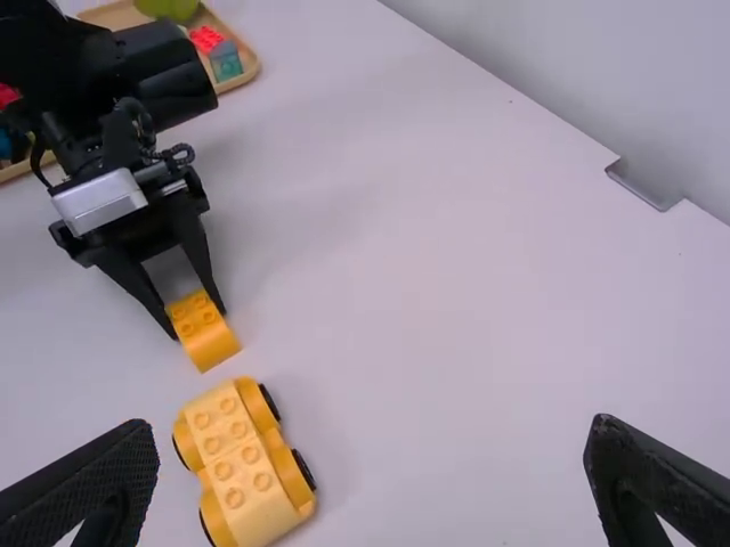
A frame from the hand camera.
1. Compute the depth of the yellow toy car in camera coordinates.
235 millimeters
